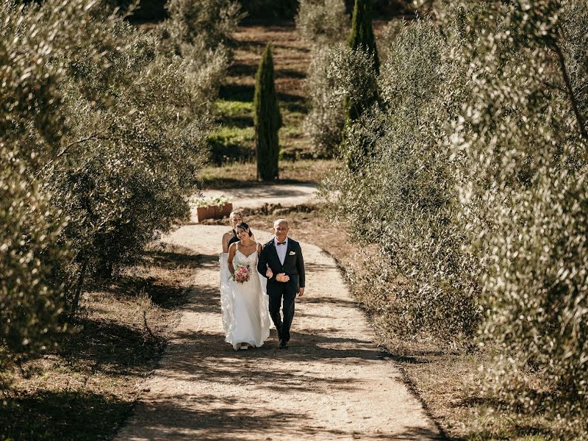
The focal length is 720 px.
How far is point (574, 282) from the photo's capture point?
7196mm

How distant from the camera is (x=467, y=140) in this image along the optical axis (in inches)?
369

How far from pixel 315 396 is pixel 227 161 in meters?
26.7

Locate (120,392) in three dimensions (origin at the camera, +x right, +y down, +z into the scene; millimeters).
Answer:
(-2634, 2600, 10940)

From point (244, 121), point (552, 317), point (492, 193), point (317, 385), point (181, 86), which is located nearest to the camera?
point (552, 317)

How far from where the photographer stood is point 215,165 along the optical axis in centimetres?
3696

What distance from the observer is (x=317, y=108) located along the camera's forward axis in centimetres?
3820

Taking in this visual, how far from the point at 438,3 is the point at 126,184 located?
287 inches

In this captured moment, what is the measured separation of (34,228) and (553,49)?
6465mm

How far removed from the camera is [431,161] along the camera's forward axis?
40.4ft

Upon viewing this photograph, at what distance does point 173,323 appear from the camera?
1508cm

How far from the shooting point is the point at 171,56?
25188 millimetres

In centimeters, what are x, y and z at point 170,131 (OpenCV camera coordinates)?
(-287, -207, 1677)

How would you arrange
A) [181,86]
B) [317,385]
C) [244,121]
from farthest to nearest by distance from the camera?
[244,121]
[181,86]
[317,385]

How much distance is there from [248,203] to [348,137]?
13083mm

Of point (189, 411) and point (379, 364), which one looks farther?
point (379, 364)

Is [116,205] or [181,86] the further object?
[181,86]

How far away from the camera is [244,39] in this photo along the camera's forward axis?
60613 millimetres

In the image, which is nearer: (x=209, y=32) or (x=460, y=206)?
(x=460, y=206)

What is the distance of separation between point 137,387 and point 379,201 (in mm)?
5669

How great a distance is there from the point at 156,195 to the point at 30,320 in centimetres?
824

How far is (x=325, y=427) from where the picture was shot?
9.60m

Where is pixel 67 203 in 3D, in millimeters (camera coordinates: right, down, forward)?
(-3734, -272, 11881)
